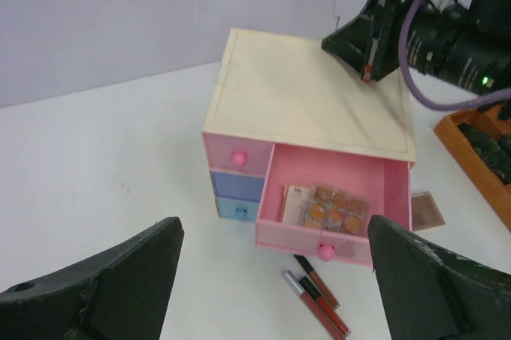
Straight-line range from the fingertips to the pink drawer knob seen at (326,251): 185 millimetres.
